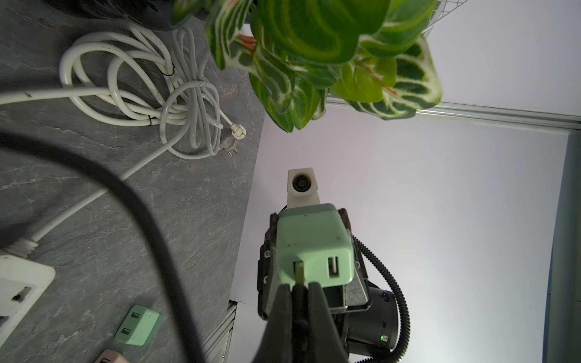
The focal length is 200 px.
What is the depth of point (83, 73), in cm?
19.2
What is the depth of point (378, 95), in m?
0.12
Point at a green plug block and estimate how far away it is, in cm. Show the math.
Location: (136, 331)
Endpoints: (124, 319), (154, 334)
Apparent size = sqrt((154 - 124)^2 + (334 - 319)^2) = 34 px
Physical size ≈ 4.7 cm
Distance from the camera = focal length * physical size / apparent size = 200 * 4.7 / 34 = 27.6 cm
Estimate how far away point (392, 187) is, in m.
0.67
